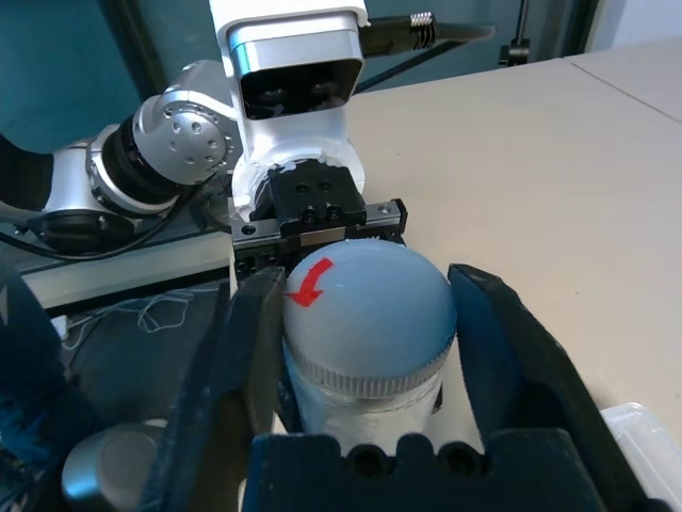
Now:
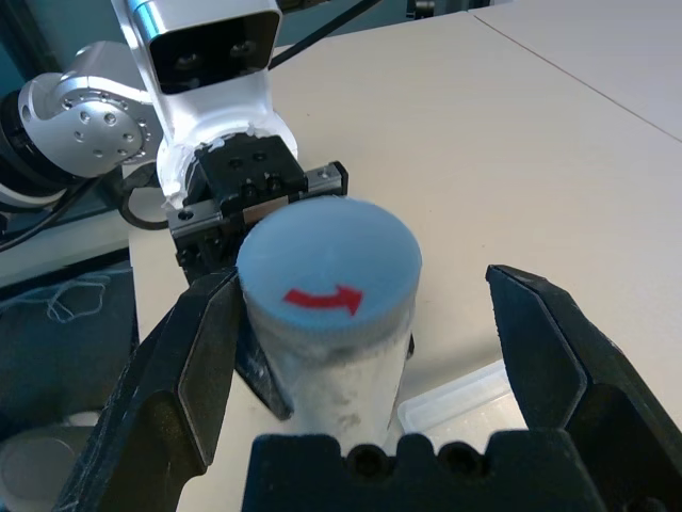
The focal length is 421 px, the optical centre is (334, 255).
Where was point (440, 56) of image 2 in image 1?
[530, 101]
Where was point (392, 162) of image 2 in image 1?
[474, 201]
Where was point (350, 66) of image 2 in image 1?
[437, 109]
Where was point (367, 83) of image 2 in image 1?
[453, 125]
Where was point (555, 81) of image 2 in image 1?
[658, 127]
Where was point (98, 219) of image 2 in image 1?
[190, 242]
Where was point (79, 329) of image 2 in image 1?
[162, 340]
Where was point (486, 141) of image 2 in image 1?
[575, 185]
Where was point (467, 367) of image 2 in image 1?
hidden
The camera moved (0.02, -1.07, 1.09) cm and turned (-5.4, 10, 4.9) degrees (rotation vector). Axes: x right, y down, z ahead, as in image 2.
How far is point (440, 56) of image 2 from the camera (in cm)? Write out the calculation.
Same point in image 1: (530, 101)
Lens distortion: small
Corrected for the turn = (530, 101) rotated by (5.4, -10, -4.9) degrees = (438, 52)
Shift in y = 52 - 56 = -4 px, too small to triangulate
Depth ≈ 65.2 cm
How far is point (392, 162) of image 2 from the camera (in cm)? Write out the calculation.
Same point in image 1: (474, 201)
Lens distortion: small
Corrected for the turn = (474, 201) rotated by (5.4, -10, -4.9) degrees = (391, 155)
Shift in y = 155 - 162 = -7 px, too small to triangulate
Depth ≈ 47.3 cm
